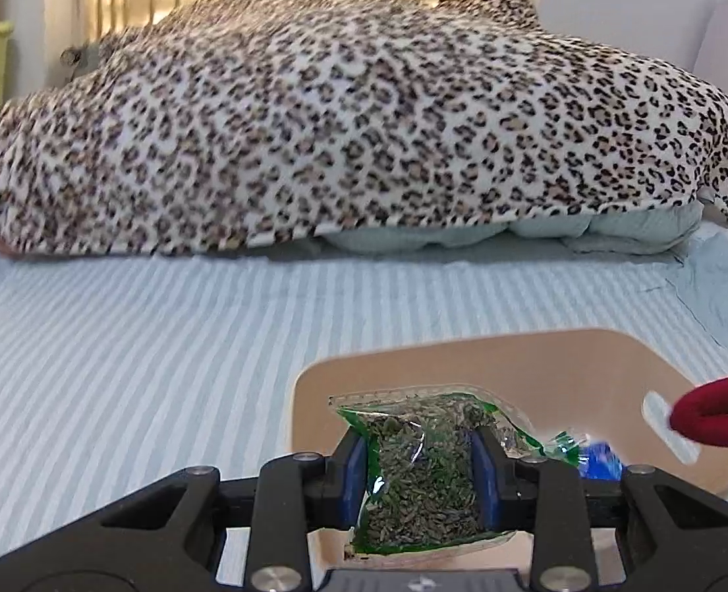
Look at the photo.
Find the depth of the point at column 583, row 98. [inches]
around 25.7 in
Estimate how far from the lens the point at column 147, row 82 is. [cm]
around 71.3 cm
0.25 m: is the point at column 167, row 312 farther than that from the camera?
yes
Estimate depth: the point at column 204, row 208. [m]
around 0.704 m
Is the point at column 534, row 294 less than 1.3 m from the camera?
yes
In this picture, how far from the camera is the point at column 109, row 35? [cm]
around 123.1 cm
